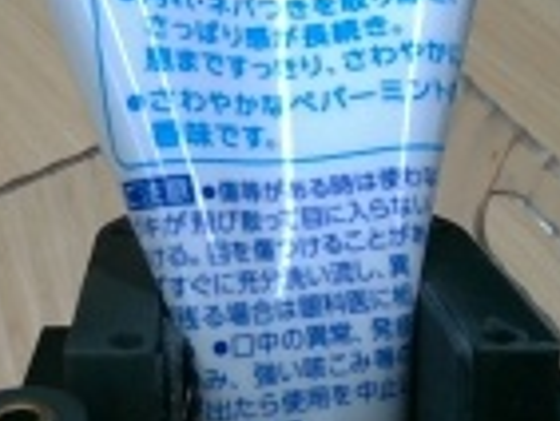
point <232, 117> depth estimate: 8.0 centimeters
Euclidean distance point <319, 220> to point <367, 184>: 0.6 centimeters
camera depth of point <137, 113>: 7.9 centimeters
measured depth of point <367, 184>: 8.2 centimeters
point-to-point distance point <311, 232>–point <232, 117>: 1.3 centimeters
